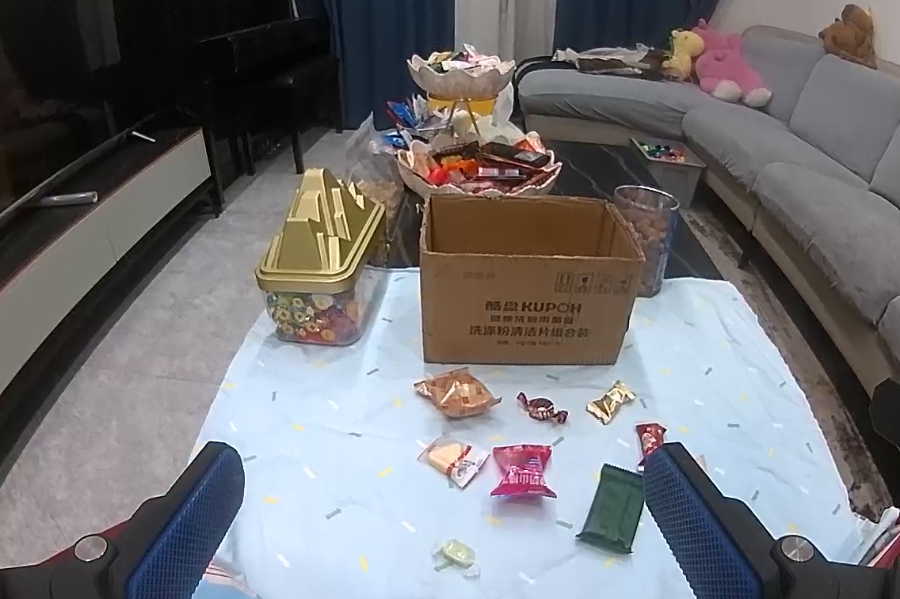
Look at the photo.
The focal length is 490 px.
Pushing it away from the image centre, which direction does the small gold packet @ (605, 407) go: right or left?
right
Suppose a robot must pull the small gold packet @ (605, 407), not push it, so it ends up further off-centre in the image. Which side of the small gold packet @ (605, 407) should the gripper hold, left or right?
right
